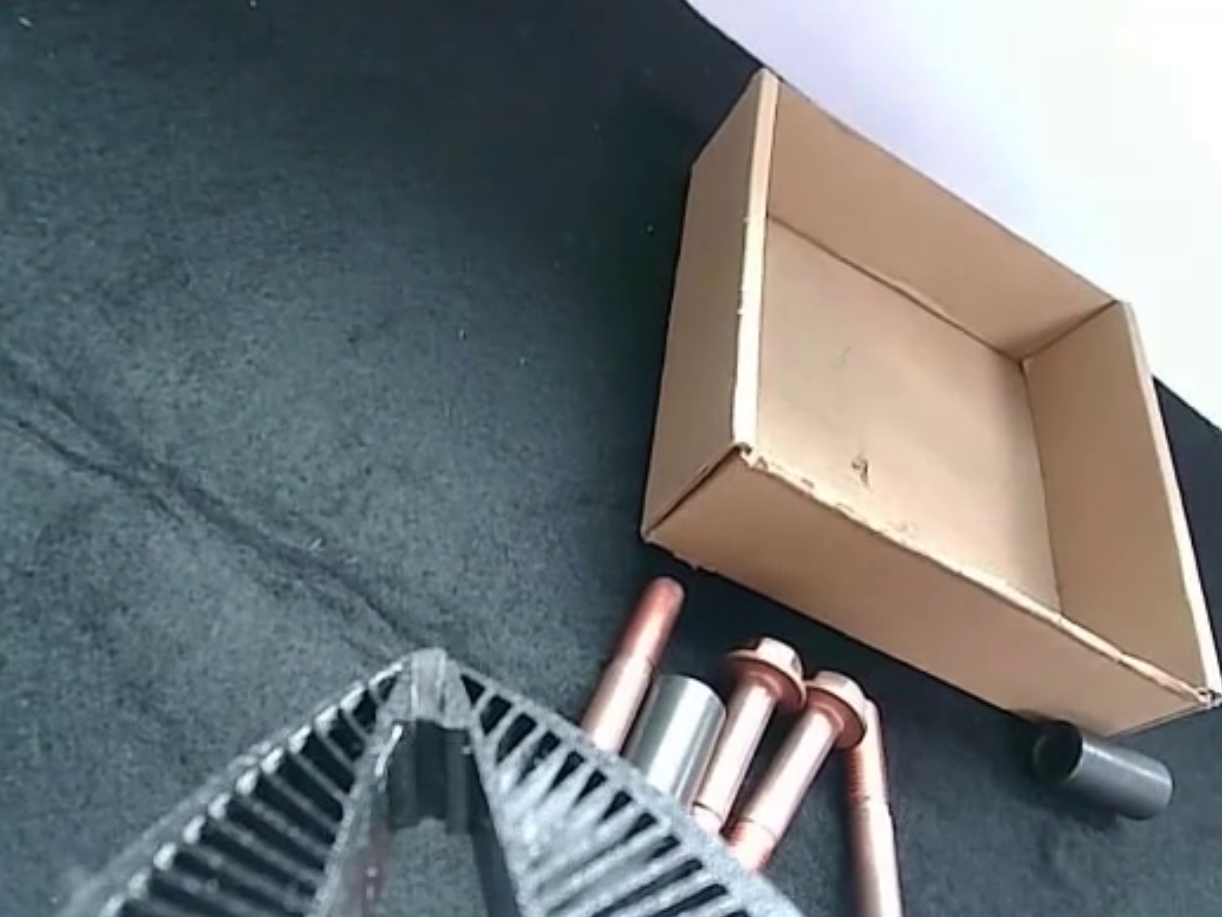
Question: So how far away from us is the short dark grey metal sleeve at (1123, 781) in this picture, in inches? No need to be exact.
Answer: 14

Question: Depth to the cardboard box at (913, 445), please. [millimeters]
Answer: 445

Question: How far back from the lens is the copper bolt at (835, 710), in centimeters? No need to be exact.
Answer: 32

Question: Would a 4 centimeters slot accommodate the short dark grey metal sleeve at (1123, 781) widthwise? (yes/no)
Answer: Yes.

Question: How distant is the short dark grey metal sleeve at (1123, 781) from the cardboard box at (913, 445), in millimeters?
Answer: 154

